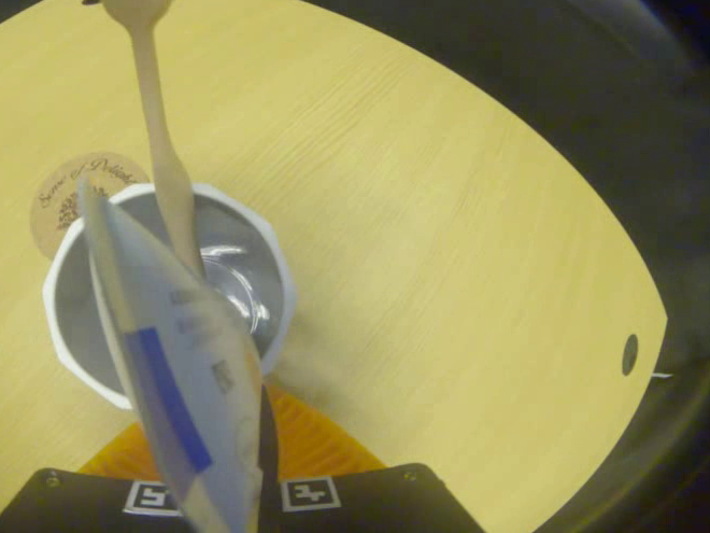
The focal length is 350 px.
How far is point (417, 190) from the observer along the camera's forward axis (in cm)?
29.0

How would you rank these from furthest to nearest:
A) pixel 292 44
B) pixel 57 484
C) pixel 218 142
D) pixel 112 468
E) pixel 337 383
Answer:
pixel 292 44, pixel 218 142, pixel 337 383, pixel 112 468, pixel 57 484

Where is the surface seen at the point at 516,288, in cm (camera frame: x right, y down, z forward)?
(14.0, 1.8, 27.7)

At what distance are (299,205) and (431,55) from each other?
39.2cm

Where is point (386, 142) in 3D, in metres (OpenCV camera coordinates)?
(0.036, -0.124, 0.305)

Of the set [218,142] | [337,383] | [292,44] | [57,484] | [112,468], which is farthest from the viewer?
[292,44]

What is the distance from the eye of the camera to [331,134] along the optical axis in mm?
296

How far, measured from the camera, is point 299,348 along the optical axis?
0.221m

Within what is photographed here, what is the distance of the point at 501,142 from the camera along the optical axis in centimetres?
34.6

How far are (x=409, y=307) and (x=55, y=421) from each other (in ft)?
0.817

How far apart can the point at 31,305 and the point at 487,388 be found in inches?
12.77

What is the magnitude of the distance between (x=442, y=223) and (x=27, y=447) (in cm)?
35.4

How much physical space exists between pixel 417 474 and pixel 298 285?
17.2 centimetres

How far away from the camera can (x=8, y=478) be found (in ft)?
0.342

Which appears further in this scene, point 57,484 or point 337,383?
point 337,383

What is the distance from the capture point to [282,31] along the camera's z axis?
1.121 ft

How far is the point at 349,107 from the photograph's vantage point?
31.4cm

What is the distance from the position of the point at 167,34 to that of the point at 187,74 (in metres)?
0.115

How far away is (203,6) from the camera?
13.55 inches

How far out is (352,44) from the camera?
0.360 m

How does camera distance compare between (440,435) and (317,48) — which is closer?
(440,435)

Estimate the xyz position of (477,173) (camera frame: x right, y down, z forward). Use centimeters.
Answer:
(12.2, -9.5, 31.5)

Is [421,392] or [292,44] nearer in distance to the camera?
[421,392]
